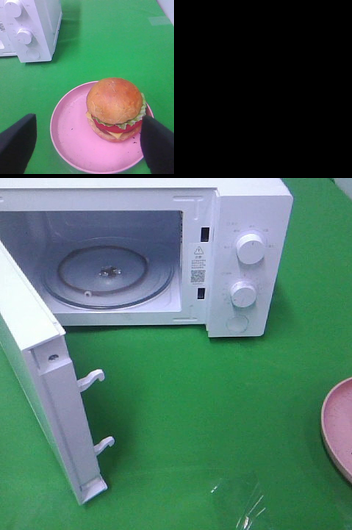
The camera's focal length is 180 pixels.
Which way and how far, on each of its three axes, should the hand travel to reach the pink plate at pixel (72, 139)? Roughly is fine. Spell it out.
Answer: Three centimetres to the left, eighteen centimetres down, twenty-one centimetres forward
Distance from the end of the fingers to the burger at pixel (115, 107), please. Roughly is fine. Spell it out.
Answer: Twenty-one centimetres
